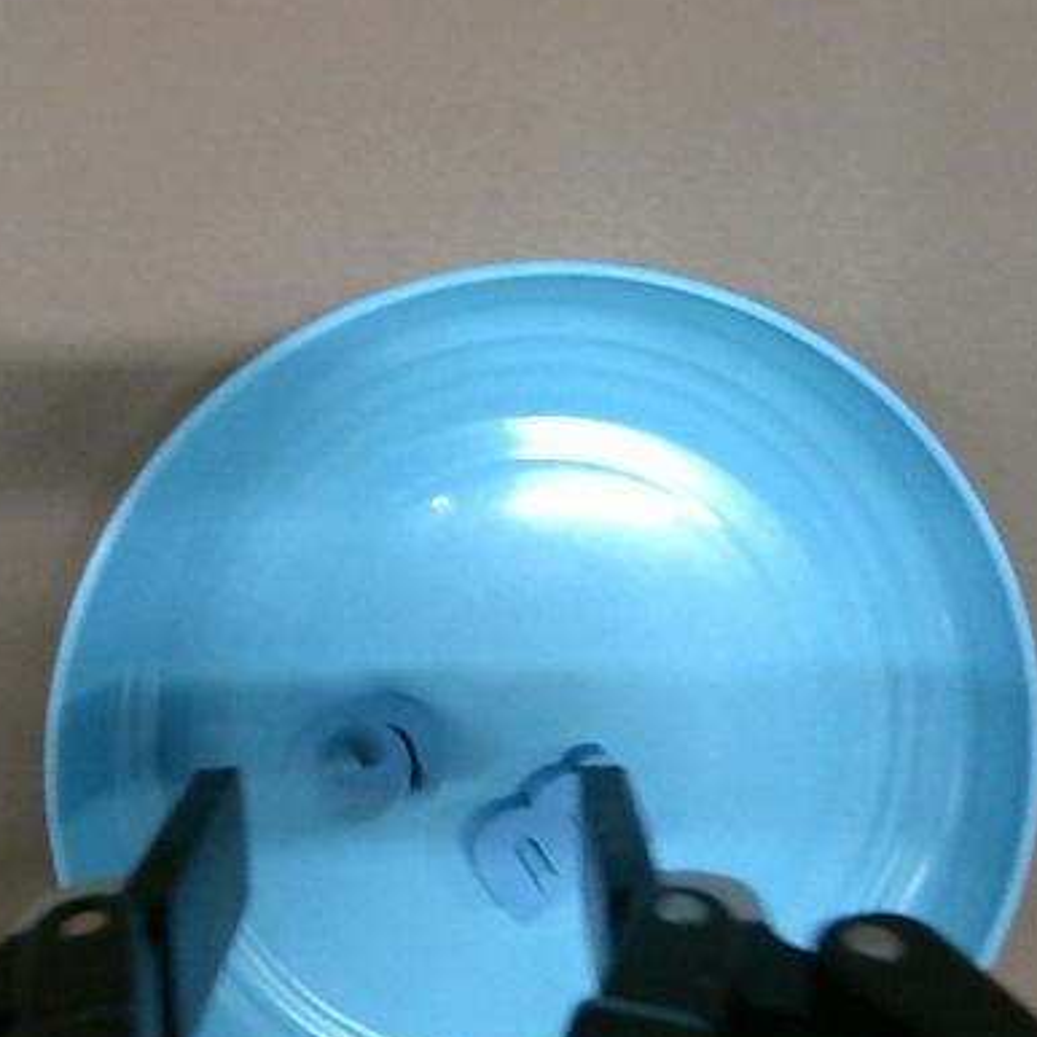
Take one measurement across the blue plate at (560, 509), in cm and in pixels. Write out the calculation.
Real size ≈ 19.0 cm
Opposite edges: (49, 778), (1000, 550)
Size in pixels = √((1000 - 49)² + (778 - 550)²) = 978 px
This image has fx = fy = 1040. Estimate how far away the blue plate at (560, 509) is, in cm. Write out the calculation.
Distance = focal length × real size / size in pixels = 1040 × 19.0 / 978 = 20.2 cm
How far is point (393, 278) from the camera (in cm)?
22.0
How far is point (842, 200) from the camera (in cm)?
22.5
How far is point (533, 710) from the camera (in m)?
0.221
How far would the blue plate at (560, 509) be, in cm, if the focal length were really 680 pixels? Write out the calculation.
Distance = focal length × real size / size in pixels = 680 × 19.0 / 978 = 13.2 cm
